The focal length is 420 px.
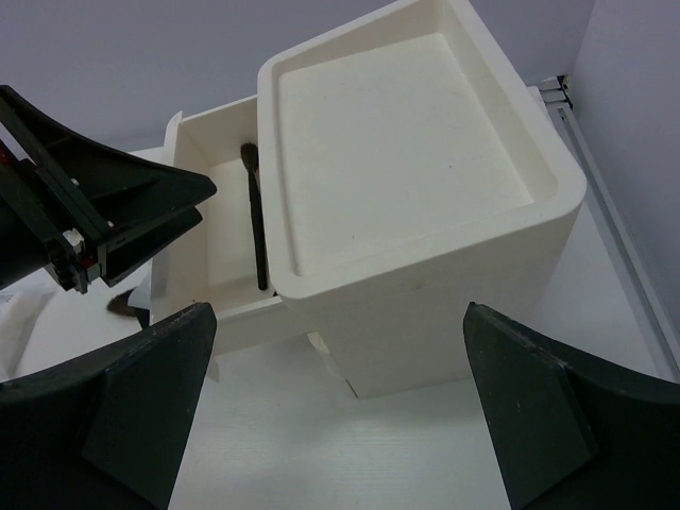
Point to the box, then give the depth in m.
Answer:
[414,150], 0.312 m

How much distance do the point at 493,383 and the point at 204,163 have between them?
15.92 inches

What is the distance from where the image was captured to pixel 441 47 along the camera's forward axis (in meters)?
0.372

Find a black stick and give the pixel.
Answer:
(256, 224)

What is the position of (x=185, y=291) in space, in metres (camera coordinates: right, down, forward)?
(-0.121, 0.031, 0.334)

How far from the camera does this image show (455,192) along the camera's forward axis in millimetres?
283

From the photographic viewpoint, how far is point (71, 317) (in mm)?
597

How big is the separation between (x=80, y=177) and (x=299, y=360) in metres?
0.330

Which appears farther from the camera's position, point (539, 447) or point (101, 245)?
point (101, 245)

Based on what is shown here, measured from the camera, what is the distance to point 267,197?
12.08 inches

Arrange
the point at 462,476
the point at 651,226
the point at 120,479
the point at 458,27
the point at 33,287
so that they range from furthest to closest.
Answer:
1. the point at 33,287
2. the point at 651,226
3. the point at 462,476
4. the point at 458,27
5. the point at 120,479

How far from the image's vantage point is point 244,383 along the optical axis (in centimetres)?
49.4

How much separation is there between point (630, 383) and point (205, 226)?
38.4 cm

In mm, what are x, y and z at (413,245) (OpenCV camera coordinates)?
(45, -4, 244)

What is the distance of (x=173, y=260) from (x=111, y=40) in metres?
0.487

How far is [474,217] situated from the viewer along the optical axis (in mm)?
270

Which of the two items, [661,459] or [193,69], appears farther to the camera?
[193,69]

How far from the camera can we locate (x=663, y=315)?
17.96 inches

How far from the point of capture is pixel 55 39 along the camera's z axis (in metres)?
0.624
